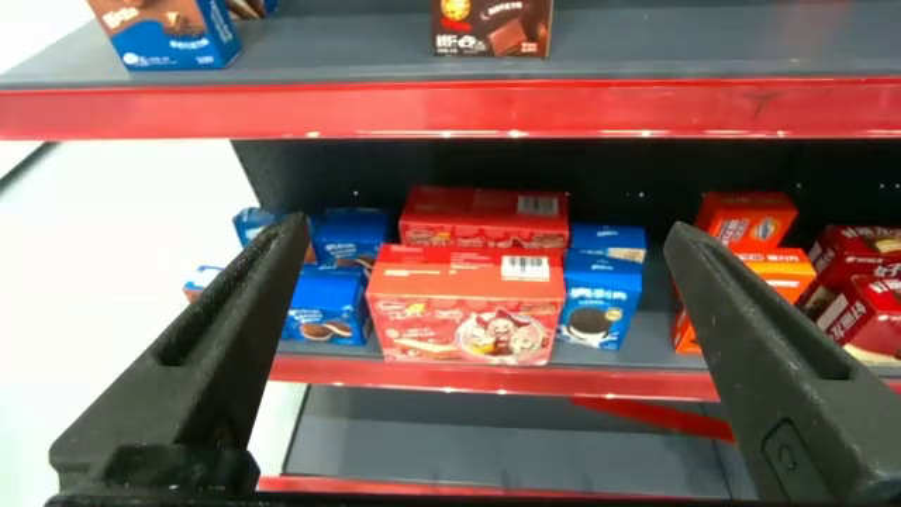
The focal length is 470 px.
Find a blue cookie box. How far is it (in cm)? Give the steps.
Position in the image: (151, 49)
Edge pixels: (125, 65), (232, 26)
Size in pixels = √((232 − 125)² + (65 − 26)²) = 114 px
Actual size ≈ 9.4 cm
Depth = focal length × actual size ÷ size in pixels = 470 × 9.4 ÷ 114 = 38.8 cm
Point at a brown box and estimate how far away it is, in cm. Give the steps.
Position in the image: (480, 27)
Edge pixels: (432, 28), (549, 28)
Size in pixels = 549 − 432 = 117 px
Actual size ≈ 8.6 cm
Depth = focal length × actual size ÷ size in pixels = 470 × 8.6 ÷ 117 = 34.5 cm
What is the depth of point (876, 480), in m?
0.06
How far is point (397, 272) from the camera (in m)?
0.58
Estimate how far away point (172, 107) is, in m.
0.38
